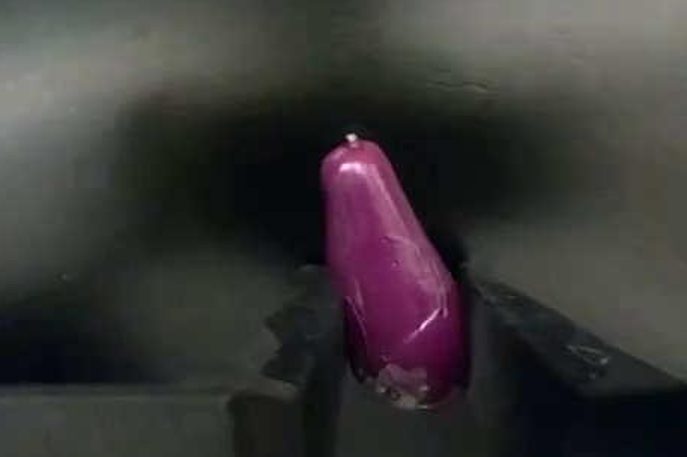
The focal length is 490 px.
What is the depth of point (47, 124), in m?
0.095
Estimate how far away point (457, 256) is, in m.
0.112
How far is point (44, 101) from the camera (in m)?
0.093
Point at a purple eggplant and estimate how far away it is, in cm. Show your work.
Location: (406, 341)
Opposite edges: (364, 140), (421, 406)
Span in pixels = √((421 − 364)² + (406 − 140)²) = 272 px
Physical span ≈ 5.2 cm
Distance from the camera = focal length × physical span / span in pixels = 490 × 5.2 / 272 = 9.4 cm
